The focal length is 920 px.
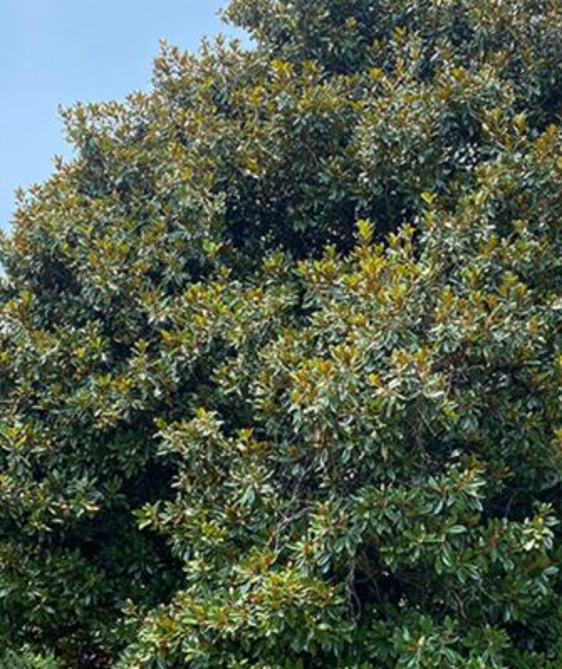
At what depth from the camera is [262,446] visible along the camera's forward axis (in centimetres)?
798

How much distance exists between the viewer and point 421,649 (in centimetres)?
673

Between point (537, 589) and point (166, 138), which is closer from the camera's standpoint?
point (537, 589)

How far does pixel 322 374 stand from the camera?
730cm

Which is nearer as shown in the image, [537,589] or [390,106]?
[537,589]

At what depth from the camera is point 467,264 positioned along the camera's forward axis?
8.33 metres

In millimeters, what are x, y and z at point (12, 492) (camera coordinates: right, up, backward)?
(-2439, -1445, -8623)

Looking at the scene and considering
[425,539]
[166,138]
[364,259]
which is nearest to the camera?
[425,539]

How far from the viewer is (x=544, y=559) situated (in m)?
7.28

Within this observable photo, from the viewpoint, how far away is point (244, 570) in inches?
283

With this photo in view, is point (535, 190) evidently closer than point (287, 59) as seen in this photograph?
Yes

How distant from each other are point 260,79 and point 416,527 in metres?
6.14

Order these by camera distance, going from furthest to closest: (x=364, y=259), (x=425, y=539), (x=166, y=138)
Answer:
(x=166, y=138), (x=364, y=259), (x=425, y=539)

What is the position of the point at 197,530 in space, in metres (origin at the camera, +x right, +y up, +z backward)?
(-0.70, -1.65, -7.80)

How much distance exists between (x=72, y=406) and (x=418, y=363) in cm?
353

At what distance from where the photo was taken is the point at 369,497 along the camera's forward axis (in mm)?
7024

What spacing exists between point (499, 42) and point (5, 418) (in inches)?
258

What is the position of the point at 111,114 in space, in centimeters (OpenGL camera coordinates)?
(-199, 260, -1129)

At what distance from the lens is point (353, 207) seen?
9.98 metres

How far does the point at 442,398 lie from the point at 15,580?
13.8ft

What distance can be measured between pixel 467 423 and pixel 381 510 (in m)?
1.05

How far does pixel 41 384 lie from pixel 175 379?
1.66 metres

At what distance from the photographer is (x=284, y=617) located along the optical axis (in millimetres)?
6812
